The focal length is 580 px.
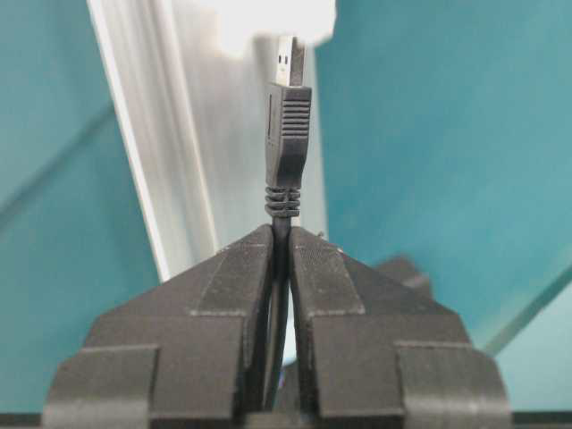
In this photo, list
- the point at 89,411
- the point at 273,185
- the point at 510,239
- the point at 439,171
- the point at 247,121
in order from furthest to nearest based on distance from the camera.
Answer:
the point at 510,239
the point at 439,171
the point at 247,121
the point at 273,185
the point at 89,411

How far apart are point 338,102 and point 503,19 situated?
76 millimetres

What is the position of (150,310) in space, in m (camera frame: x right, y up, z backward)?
(-0.021, -0.014, -0.091)

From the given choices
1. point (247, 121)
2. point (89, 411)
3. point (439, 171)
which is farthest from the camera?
point (439, 171)

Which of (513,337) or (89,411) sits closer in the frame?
(89,411)

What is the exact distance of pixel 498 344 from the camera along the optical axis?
1.070 feet

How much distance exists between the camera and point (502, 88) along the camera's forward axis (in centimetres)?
24.7

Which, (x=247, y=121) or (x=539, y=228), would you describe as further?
(x=539, y=228)

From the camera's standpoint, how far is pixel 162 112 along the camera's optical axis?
178 mm

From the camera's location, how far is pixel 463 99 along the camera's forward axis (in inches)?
9.51

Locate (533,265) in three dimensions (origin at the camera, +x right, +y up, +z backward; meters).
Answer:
(0.132, -0.023, -0.305)

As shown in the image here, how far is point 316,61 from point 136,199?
0.272ft

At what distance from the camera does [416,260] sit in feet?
0.90

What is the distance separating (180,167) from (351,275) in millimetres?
99

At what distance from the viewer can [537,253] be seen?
0.30 metres

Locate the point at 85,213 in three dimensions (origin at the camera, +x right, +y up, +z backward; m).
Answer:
(-0.070, 0.003, -0.207)

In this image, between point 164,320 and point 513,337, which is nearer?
point 164,320

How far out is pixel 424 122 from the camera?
240mm

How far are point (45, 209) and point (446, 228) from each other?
0.571ft

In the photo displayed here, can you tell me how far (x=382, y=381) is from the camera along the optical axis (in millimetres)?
72

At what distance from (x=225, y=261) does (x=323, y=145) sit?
4.65 inches

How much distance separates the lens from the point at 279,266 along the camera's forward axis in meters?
0.16

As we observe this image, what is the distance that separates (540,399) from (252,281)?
32.7cm
